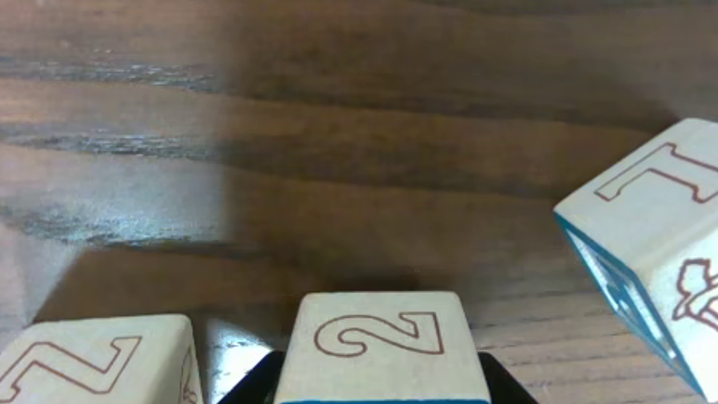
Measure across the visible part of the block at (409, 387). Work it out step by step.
Actual size: about 2.9 cm
Edges: (277, 387), (486, 387)
Apparent size = 486 - 277 = 209 px
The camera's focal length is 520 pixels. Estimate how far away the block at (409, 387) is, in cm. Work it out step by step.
Depth = focal length * actual size / apparent size = 520 * 2.9 / 209 = 7.2 cm
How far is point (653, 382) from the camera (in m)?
0.11
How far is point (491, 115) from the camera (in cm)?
9.2
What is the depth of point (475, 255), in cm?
10.0
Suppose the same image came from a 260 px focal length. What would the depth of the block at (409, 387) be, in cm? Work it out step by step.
Depth = focal length * actual size / apparent size = 260 * 2.9 / 209 = 3.6 cm
